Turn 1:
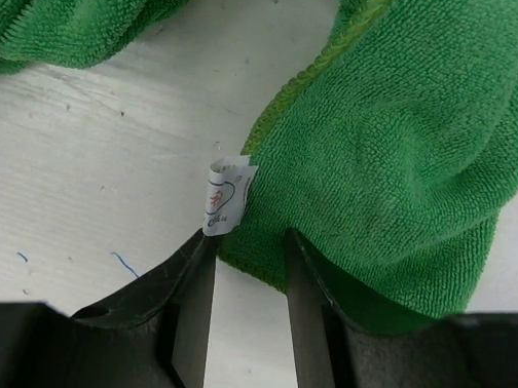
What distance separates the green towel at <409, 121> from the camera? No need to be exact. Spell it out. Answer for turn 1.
Eleven centimetres.
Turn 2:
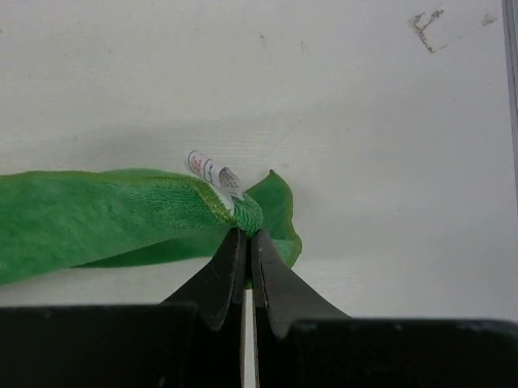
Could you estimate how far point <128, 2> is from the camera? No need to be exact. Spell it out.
Forty centimetres.
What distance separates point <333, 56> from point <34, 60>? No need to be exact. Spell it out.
Thirty centimetres.
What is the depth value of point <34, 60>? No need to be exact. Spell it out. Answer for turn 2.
Thirty-nine centimetres.
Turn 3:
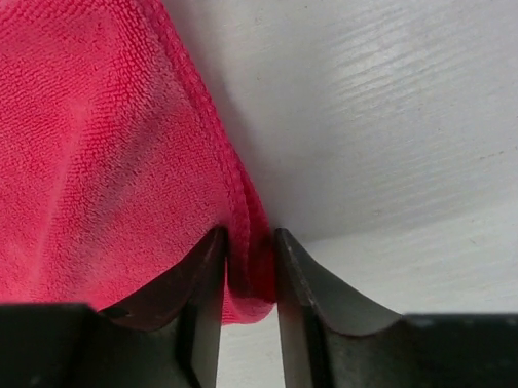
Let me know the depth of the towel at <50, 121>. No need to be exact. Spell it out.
Thirteen centimetres.
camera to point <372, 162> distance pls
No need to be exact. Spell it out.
Thirteen centimetres.
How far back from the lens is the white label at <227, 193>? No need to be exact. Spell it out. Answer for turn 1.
Thirteen centimetres.
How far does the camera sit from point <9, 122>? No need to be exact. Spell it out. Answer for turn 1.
Fourteen centimetres.
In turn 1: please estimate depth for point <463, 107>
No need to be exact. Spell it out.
Ten centimetres.
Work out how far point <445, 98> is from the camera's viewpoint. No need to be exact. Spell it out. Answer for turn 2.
Forty-three centimetres.
